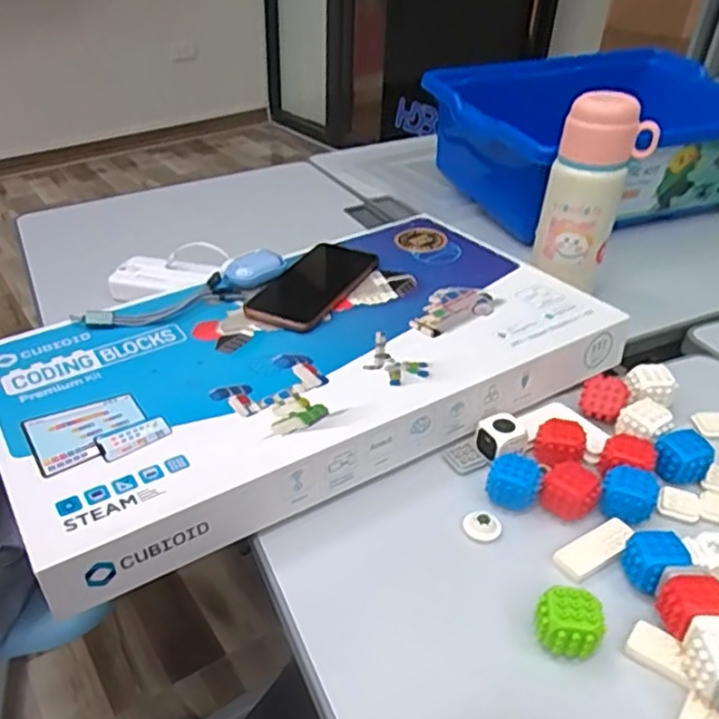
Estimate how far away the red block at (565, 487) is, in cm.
49.2
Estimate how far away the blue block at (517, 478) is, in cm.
50.4
